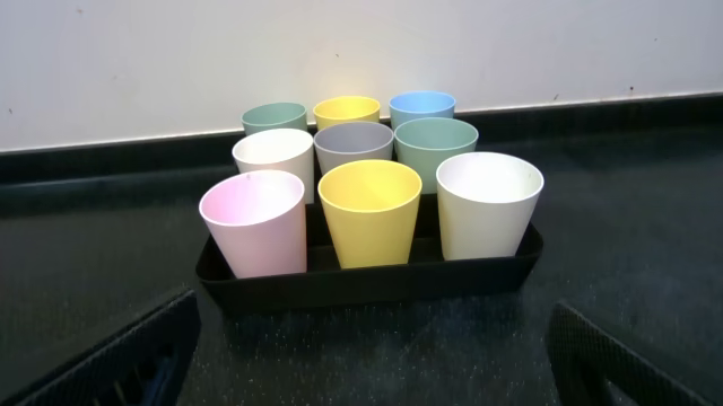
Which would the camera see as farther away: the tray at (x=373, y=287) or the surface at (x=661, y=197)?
the surface at (x=661, y=197)
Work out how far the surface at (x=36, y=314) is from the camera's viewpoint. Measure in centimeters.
30.5 cm
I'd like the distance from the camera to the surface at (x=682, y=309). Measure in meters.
0.265 m
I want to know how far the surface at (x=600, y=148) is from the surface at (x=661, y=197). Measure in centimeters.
12.6 cm
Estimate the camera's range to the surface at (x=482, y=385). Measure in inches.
9.0 in
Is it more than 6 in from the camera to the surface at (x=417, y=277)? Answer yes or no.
yes
